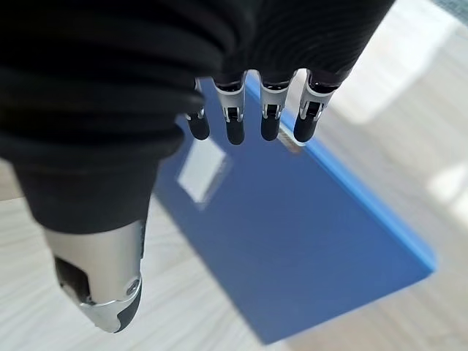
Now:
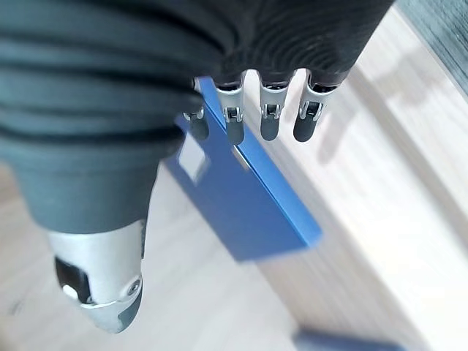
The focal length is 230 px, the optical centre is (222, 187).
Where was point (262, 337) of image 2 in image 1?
out of view
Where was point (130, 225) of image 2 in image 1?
on the gripper
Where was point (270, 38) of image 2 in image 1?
on the gripper
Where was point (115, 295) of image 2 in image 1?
on the gripper
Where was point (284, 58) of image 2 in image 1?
on the gripper
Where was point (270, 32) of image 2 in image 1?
on the gripper
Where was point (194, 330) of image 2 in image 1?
out of view
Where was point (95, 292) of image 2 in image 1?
on the gripper
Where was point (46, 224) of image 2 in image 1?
on the gripper
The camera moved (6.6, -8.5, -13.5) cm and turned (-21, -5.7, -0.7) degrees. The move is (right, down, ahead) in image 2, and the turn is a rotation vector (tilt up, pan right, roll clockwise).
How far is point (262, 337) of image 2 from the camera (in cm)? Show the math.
Same point in image 1: out of view, so can't triangulate
Depth ≈ 44.1 cm
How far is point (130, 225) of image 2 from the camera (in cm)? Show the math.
Same point in image 1: it moves with the camera, so can't triangulate
Depth ≈ 6.5 cm
